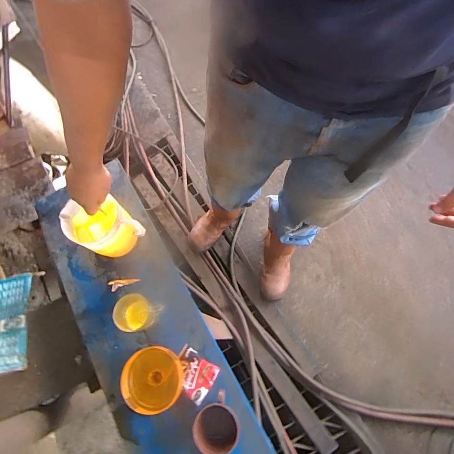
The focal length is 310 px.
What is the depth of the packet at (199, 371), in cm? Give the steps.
Opposite edges: (178, 355), (215, 380)
Physical span ~ 9.9 cm
Apparent span = sqrt((215 - 178)**2 + (380 - 355)**2) = 45 px
Depth = focal length * physical span / apparent span = 310 * 9.9 / 45 = 68.2 cm
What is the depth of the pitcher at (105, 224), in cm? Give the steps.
Opposite edges: (70, 199), (126, 254)
Physical span ~ 18.7 cm
Apparent span = sqrt((126 - 70)**2 + (254 - 199)**2) = 78 px
Depth = focal length * physical span / apparent span = 310 * 18.7 / 78 = 74.3 cm
